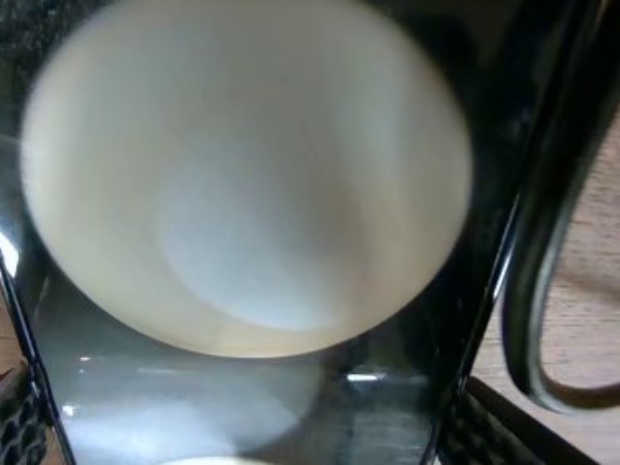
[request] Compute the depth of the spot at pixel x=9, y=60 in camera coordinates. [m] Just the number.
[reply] 0.057
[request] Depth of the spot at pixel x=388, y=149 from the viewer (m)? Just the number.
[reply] 0.068
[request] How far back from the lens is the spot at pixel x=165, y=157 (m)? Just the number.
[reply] 0.065
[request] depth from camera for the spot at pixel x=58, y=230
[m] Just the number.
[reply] 0.070
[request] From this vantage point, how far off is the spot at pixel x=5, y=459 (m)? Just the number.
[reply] 0.076
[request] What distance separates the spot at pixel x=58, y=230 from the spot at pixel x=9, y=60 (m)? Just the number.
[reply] 0.023
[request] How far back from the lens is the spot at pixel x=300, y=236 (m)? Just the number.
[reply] 0.072
